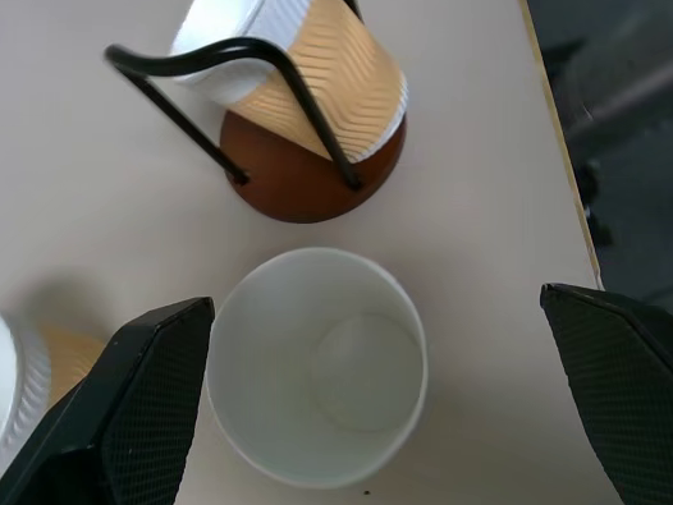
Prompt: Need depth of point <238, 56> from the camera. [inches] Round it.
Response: 6in

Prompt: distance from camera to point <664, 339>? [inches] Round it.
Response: 3in

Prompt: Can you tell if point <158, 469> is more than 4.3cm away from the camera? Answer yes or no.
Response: yes

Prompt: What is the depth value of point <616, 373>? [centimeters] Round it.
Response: 8cm

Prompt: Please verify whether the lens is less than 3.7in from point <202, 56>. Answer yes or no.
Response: no

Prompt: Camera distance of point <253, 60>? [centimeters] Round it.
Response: 16cm

